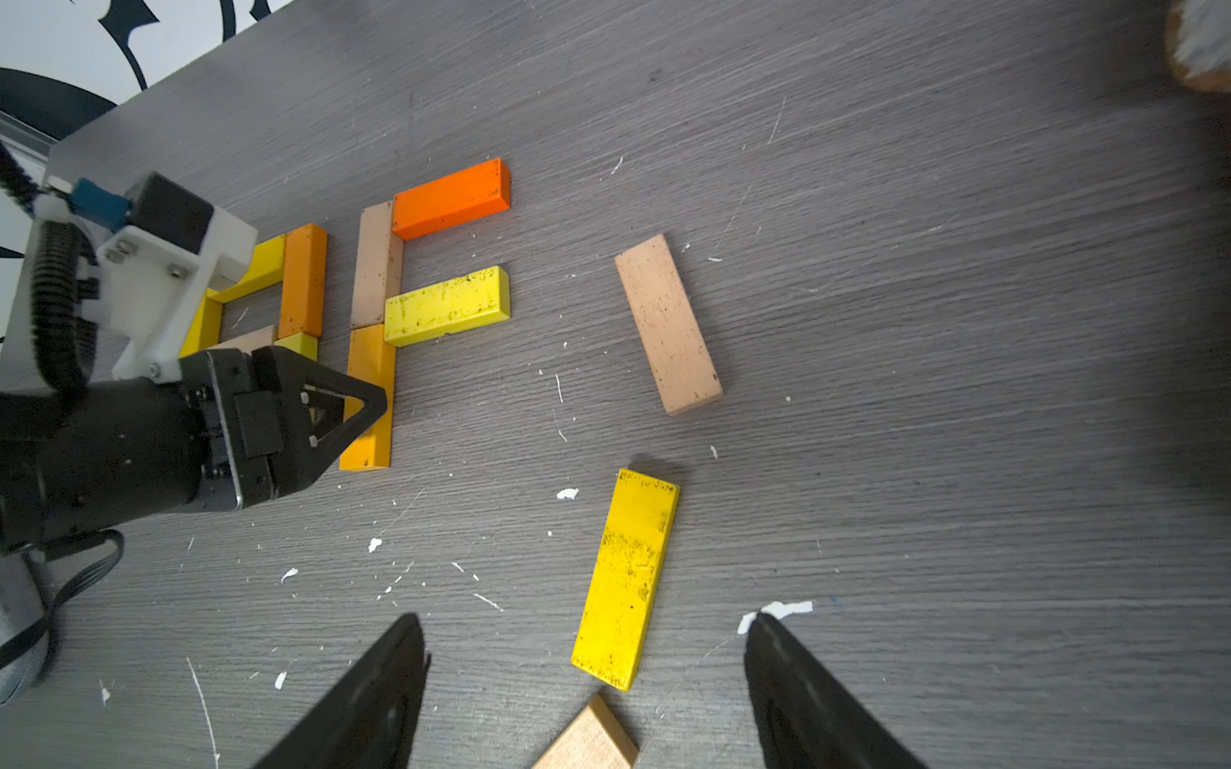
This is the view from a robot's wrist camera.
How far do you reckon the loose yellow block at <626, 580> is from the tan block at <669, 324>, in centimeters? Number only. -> 12.1
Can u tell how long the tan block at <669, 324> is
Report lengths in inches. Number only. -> 3.5
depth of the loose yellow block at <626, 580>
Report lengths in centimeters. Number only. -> 20.6
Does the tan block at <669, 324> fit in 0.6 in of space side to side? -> No
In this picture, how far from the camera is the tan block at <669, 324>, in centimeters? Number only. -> 22.4
